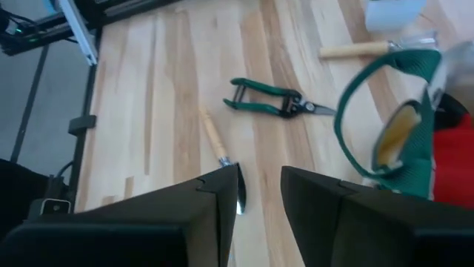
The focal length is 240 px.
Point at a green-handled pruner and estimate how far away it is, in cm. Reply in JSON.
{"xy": [297, 106], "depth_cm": 35.5}
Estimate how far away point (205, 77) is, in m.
0.43
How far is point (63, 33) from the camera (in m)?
0.58
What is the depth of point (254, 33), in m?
0.44
